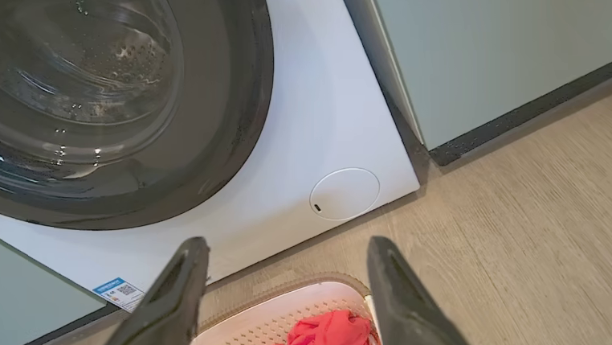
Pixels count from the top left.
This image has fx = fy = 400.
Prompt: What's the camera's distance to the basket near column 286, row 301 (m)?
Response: 0.498m

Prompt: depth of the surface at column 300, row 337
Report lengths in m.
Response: 0.505m

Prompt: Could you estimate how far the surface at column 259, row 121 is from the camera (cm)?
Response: 47.0cm

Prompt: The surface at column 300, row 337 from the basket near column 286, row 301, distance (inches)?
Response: 2.0in

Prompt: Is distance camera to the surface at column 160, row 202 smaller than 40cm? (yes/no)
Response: No

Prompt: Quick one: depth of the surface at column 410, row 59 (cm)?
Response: 51.6cm

